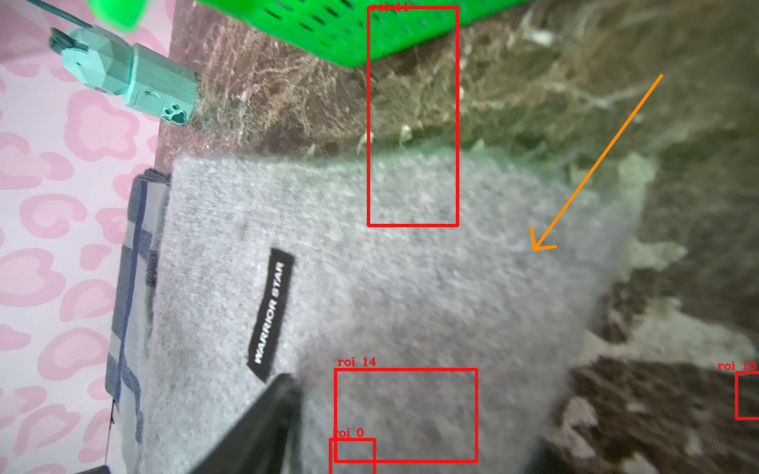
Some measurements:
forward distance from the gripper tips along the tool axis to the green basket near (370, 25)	6.3 centimetres.
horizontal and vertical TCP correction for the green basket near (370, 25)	0.3 centimetres left / 11.1 centimetres up.
